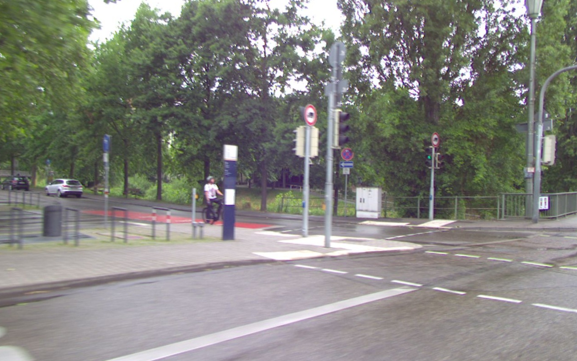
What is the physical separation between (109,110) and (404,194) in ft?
62.1

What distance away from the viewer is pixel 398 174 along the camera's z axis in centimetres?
2149

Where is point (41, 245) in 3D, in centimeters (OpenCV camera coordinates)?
(-573, 146, 1019)

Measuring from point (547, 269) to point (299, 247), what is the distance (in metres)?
4.89

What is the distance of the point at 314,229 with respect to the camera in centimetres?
1598

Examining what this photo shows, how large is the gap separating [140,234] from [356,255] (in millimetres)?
7600

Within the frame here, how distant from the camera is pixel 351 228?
16.4 meters

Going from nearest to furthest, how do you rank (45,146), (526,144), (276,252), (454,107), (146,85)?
(276,252) → (526,144) → (454,107) → (146,85) → (45,146)

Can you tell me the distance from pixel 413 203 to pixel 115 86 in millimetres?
20171

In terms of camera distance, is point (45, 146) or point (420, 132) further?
point (45, 146)

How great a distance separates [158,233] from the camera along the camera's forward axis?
14241 millimetres

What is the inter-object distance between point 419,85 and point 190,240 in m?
11.1

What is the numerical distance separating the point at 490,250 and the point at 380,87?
1081cm

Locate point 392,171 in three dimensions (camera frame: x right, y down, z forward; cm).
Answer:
(483, -41, 2154)

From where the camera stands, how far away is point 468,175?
66.6 ft

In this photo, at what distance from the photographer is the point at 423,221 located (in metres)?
19.1

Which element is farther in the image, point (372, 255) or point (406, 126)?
point (406, 126)

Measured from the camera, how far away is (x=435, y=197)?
775 inches

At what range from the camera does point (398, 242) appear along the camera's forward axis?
39.2 feet

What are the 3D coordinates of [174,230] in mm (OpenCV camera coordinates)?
(-3731, 1572, 14651)

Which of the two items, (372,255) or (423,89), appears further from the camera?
(423,89)

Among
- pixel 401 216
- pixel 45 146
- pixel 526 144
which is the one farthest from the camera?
pixel 45 146

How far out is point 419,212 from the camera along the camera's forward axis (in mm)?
21408
